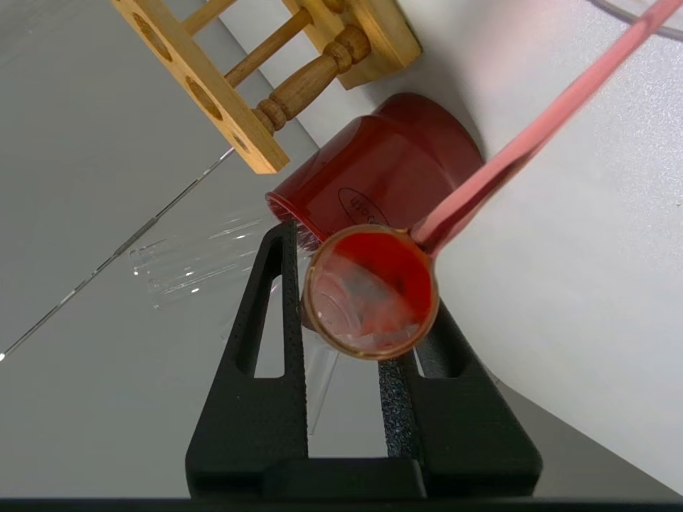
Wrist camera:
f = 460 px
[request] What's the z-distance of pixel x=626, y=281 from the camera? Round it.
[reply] The camera is separated from pixel x=626, y=281 by 23 cm.
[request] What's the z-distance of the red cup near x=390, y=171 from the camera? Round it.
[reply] The camera is separated from the red cup near x=390, y=171 by 22 cm.
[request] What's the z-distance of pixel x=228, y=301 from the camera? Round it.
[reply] The camera is separated from pixel x=228, y=301 by 43 cm.
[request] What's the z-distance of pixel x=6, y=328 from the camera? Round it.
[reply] The camera is separated from pixel x=6, y=328 by 36 cm.
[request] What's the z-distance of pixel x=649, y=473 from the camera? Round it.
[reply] The camera is separated from pixel x=649, y=473 by 40 cm.
